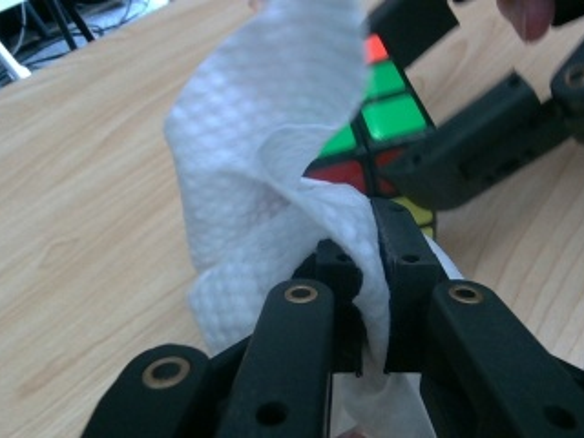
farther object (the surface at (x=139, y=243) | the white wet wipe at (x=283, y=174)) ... The surface at (x=139, y=243)
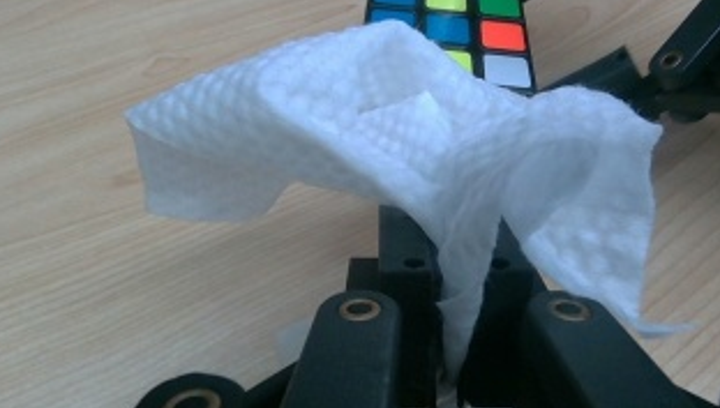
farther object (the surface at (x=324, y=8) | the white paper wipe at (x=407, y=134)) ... The surface at (x=324, y=8)
